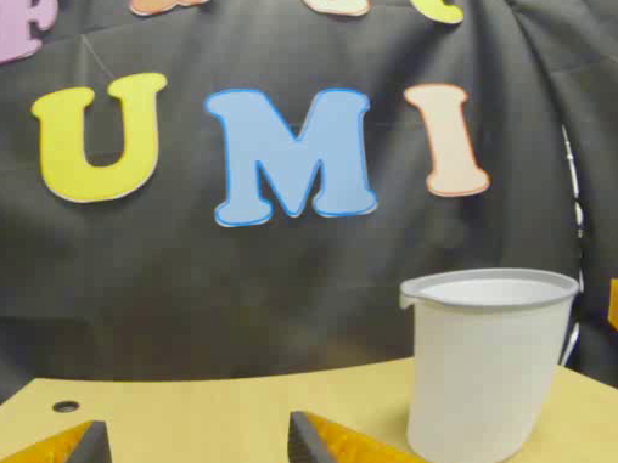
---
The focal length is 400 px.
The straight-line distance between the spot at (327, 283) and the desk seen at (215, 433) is 48 cm.
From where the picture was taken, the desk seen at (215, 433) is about 64 cm away.
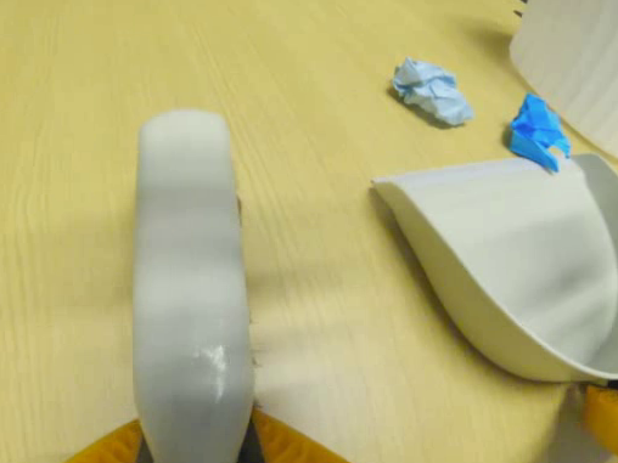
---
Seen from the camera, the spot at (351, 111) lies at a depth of 24 cm.
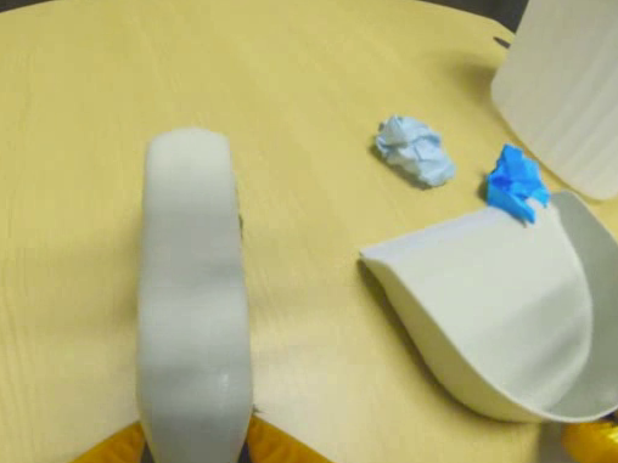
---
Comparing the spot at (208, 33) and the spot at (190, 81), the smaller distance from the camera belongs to the spot at (190, 81).
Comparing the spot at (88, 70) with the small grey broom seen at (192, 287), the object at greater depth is the spot at (88, 70).
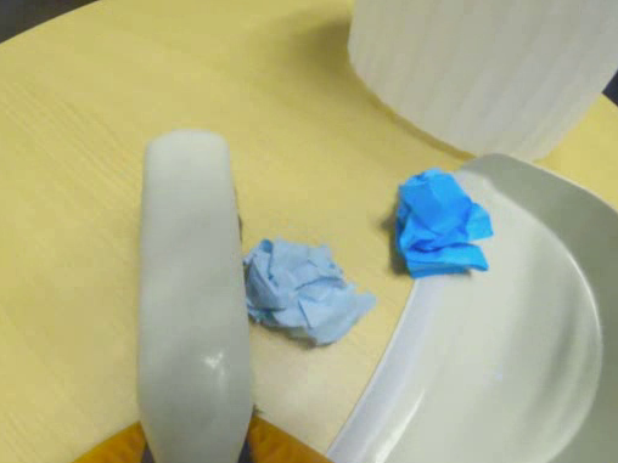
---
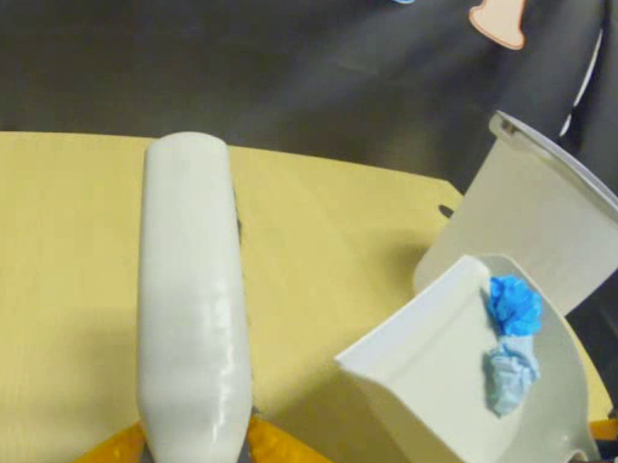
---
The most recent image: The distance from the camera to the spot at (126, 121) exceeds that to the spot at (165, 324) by 45 cm.
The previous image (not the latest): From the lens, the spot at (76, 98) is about 22 cm away.
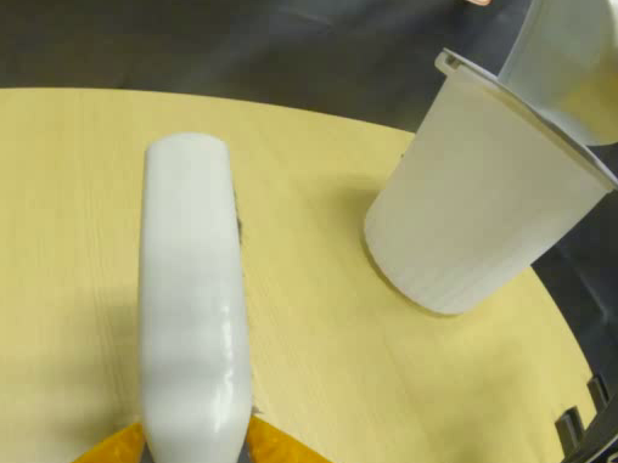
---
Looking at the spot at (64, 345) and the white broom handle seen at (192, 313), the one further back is the spot at (64, 345).
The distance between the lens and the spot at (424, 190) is 40 cm.
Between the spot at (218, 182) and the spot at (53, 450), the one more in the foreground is the spot at (218, 182).
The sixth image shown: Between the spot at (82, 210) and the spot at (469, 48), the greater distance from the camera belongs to the spot at (469, 48).
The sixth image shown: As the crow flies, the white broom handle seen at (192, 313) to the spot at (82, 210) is 30 cm.
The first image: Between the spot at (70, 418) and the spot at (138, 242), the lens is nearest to the spot at (70, 418).
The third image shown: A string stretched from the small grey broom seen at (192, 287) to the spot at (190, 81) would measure 23 cm.
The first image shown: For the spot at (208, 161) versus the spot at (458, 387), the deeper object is the spot at (208, 161).
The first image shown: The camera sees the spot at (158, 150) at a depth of 88 cm.
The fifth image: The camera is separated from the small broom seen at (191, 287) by 12 cm.
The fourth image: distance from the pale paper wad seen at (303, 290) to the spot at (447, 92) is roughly 18 cm
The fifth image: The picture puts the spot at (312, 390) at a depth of 35 cm.
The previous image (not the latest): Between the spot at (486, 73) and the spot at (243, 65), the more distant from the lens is the spot at (486, 73).
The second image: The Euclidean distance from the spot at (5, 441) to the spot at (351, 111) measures 28 cm.
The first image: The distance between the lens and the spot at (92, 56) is 85 cm.
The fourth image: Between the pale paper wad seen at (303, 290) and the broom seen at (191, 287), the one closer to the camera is the broom.
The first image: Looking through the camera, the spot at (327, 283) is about 95 cm away.
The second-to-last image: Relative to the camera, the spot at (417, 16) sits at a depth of 61 cm.
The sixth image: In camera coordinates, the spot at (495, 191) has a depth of 34 cm.
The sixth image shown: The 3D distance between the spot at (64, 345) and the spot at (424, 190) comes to 38 cm.
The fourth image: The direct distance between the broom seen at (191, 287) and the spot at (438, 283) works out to 14 cm.
